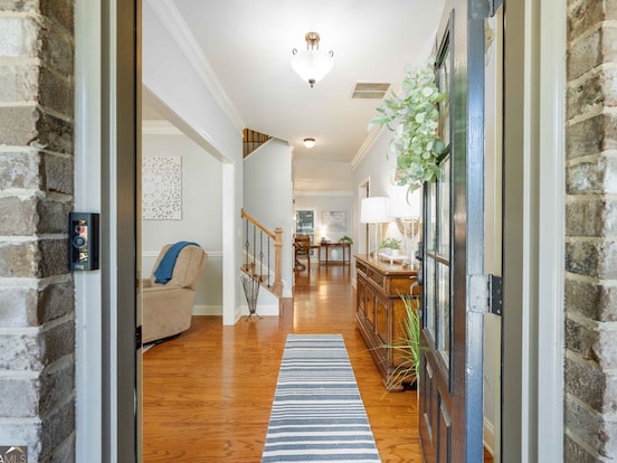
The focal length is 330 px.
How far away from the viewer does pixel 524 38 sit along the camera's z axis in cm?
70

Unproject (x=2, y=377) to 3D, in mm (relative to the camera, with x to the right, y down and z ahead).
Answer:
(-568, 271, 629)

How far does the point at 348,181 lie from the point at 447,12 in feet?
29.6

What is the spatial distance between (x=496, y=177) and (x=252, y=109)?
343 centimetres

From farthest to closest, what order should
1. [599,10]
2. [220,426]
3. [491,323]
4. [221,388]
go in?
[221,388]
[220,426]
[491,323]
[599,10]

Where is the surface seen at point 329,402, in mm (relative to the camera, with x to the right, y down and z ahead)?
(146, 1193, 2330)

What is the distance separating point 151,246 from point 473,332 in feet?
15.8

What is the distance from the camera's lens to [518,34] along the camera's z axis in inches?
28.5

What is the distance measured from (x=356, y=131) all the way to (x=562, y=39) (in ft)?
14.3

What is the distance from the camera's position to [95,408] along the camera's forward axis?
728 millimetres

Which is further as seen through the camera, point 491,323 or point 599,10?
point 491,323

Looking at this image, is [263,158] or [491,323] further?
[263,158]

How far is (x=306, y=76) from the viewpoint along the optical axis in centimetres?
240

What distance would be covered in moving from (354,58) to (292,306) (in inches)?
141

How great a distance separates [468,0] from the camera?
0.86 m

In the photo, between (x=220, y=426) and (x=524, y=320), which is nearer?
(x=524, y=320)

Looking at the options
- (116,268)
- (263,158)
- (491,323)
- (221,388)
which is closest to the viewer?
(116,268)

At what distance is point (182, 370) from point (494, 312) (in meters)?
2.73

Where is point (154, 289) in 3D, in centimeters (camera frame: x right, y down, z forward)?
(-164, 61, 358)

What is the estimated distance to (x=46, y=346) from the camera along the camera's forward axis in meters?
0.64

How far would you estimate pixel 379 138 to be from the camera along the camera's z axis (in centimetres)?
467

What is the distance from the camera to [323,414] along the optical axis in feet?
7.16

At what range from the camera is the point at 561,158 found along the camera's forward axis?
0.64 m
